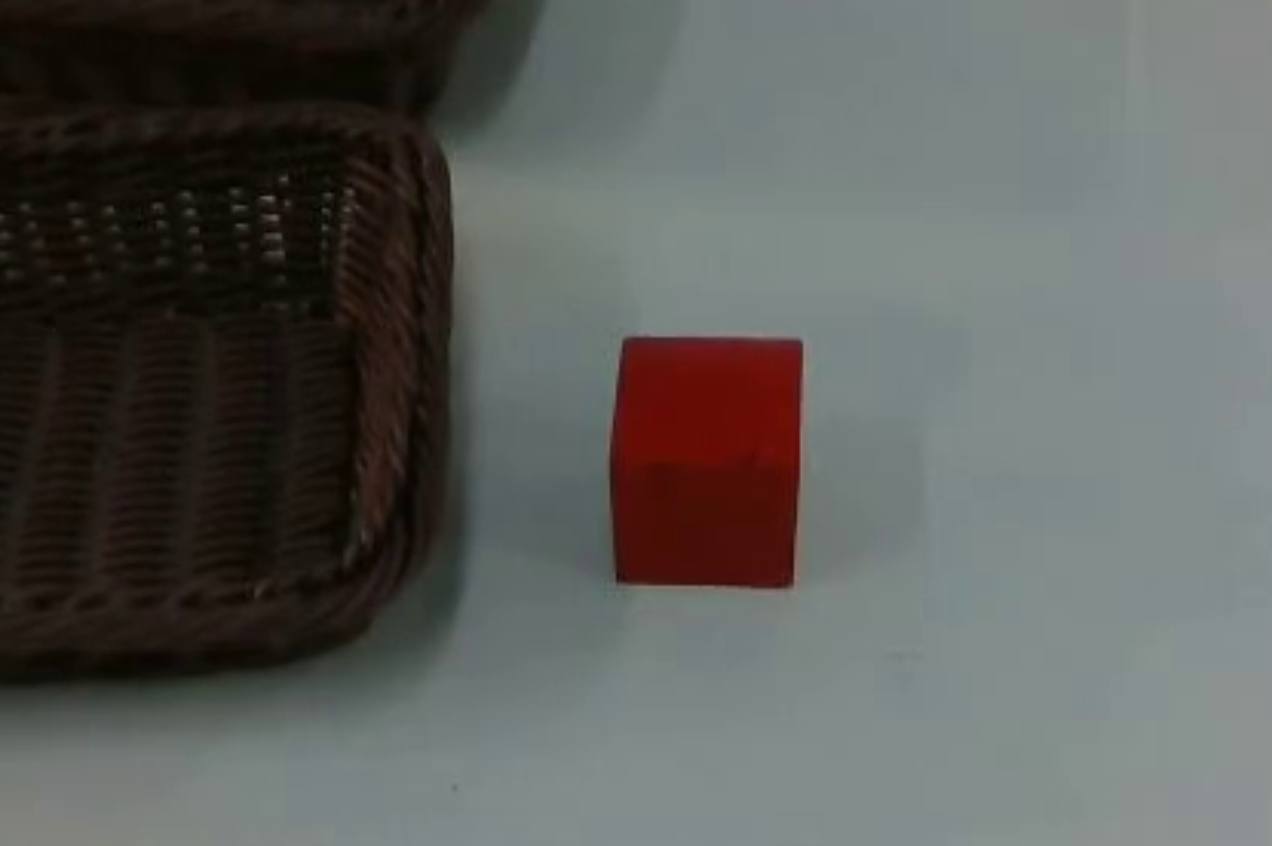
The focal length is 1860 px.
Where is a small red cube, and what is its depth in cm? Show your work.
Location: (709, 406)
Edges: (702, 583), (709, 341)
Size in the image = sqrt((709 - 702)^2 + (583 - 341)^2) = 242 px
True size: about 6.5 cm
Distance from the camera = focal length * true size / size in the image = 1860 * 6.5 / 242 = 50.0 cm
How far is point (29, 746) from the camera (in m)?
0.479
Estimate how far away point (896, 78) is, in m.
0.666
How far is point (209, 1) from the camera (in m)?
0.584
